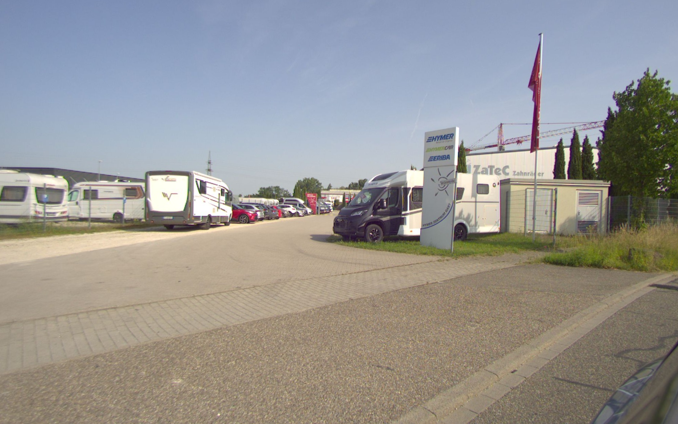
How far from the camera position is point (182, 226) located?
21022mm

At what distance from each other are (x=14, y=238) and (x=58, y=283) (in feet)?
31.8

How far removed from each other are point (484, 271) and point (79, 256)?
9469mm

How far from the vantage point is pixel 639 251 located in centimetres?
946

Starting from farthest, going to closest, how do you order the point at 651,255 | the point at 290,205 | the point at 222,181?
the point at 290,205
the point at 222,181
the point at 651,255

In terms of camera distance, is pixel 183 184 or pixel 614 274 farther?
pixel 183 184

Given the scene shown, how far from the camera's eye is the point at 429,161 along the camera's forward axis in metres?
12.8

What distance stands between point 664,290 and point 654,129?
6399 millimetres

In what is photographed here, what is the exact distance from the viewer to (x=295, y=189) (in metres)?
68.0

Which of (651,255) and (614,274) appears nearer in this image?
(614,274)

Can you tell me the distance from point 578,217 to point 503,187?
147 inches

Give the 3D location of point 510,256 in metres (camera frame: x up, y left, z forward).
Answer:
(-1.22, -4.90, 10.37)

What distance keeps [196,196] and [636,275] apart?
16889 mm

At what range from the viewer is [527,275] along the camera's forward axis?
25.0 ft

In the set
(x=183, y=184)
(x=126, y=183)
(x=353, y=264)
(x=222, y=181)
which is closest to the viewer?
(x=353, y=264)

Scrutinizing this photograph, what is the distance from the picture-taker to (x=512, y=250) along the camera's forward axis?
461 inches

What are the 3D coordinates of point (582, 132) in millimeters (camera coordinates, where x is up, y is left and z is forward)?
(6183, -19717, 29326)

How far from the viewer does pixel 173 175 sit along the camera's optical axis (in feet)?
56.9

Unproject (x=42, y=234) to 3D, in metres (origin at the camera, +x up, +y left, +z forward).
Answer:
(-0.85, 11.76, 14.33)

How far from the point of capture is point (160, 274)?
6.72 meters

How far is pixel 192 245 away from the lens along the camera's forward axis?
11.3 metres

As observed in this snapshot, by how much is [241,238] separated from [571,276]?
34.3 ft

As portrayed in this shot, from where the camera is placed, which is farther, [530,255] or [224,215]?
[224,215]
